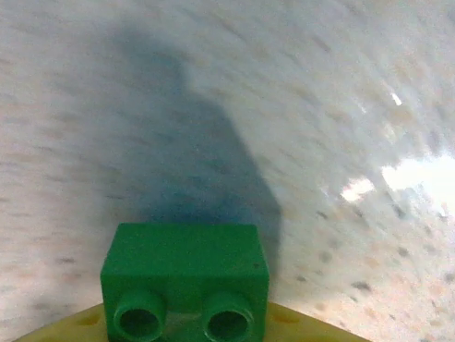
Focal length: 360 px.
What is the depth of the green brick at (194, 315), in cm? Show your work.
Physical size ≈ 3.1 cm
Endpoints: (106, 315), (264, 315)
Apparent size = 264 − 106 = 158 px
Depth = focal length × physical size ÷ apparent size = 360 × 3.1 ÷ 158 = 7.1 cm
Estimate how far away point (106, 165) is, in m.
0.087
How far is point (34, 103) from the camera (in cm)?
8.3
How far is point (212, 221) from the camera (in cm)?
9.1
